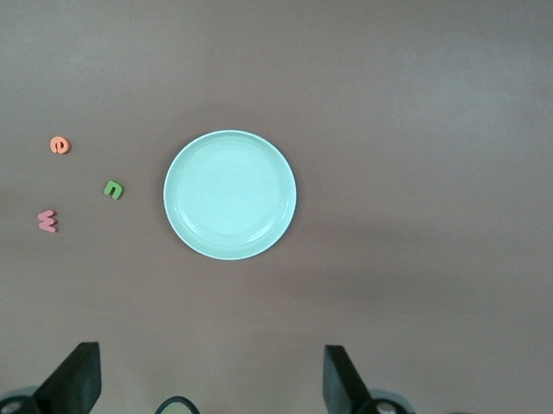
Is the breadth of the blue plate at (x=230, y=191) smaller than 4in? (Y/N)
N
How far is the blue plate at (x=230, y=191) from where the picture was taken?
approx. 23.1in
